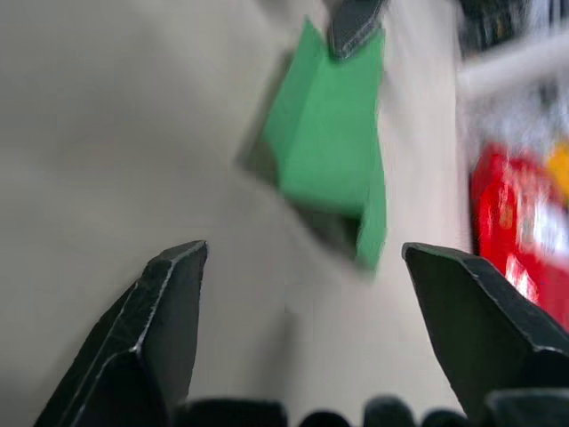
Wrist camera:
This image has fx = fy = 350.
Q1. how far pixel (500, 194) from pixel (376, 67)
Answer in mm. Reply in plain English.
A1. The distance separating pixel (500, 194) and pixel (376, 67) is roughly 203 mm.

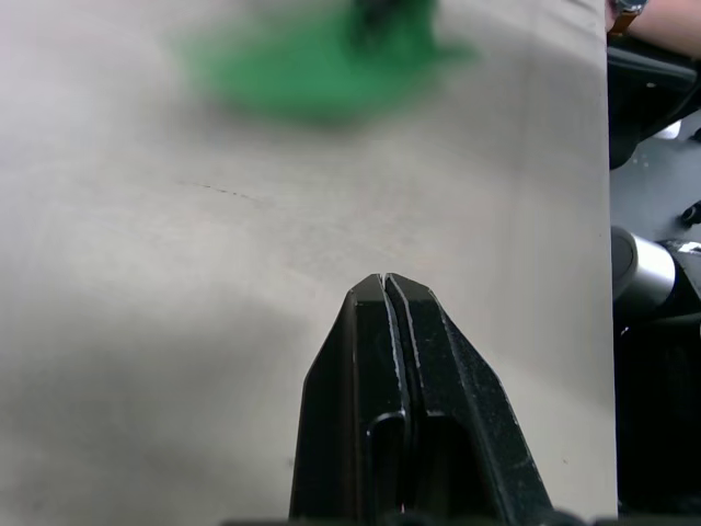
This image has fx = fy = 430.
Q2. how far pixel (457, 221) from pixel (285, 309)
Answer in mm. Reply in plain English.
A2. The distance separating pixel (457, 221) and pixel (285, 309) is roughly 85 mm.

